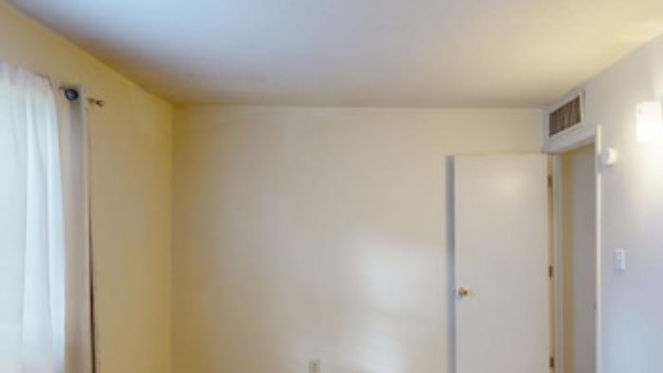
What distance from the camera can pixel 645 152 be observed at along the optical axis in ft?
7.96

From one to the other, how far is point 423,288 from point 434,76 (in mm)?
1695

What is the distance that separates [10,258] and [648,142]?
3.00 m

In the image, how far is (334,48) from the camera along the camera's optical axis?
2.68m

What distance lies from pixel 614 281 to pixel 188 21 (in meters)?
2.68

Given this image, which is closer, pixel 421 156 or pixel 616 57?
pixel 616 57

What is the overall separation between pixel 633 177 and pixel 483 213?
1348 millimetres

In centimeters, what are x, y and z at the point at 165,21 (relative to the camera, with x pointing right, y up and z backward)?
(-74, 75, -243)

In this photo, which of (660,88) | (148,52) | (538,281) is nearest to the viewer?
(660,88)

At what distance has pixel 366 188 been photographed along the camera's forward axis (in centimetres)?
398

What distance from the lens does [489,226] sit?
3.77 meters

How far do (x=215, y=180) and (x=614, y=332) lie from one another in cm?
306

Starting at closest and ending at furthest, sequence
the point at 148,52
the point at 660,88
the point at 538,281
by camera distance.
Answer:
1. the point at 660,88
2. the point at 148,52
3. the point at 538,281

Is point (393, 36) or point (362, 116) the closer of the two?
point (393, 36)

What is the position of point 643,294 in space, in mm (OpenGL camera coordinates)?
(1646, -569, -2396)

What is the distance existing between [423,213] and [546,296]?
3.84 feet

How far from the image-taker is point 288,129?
13.3 feet

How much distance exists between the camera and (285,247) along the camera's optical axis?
13.1ft

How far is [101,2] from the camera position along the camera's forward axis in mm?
2256

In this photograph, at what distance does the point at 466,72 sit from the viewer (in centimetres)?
302

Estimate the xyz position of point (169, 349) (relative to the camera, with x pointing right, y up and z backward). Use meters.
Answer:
(-1.24, -1.29, -3.96)

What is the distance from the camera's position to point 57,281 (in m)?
2.53
